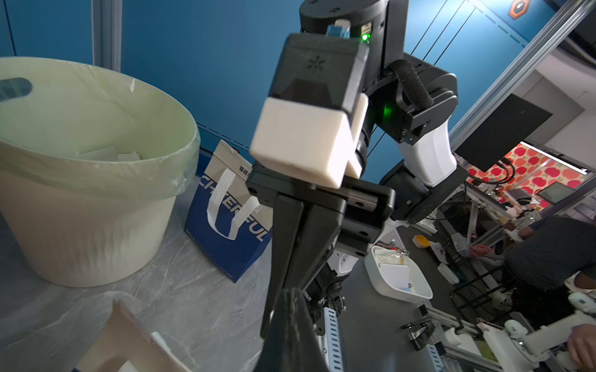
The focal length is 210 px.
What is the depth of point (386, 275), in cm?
75.1
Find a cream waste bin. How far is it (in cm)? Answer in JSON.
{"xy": [80, 225], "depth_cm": 29.0}
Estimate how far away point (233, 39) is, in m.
0.571
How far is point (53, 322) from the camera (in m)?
0.341
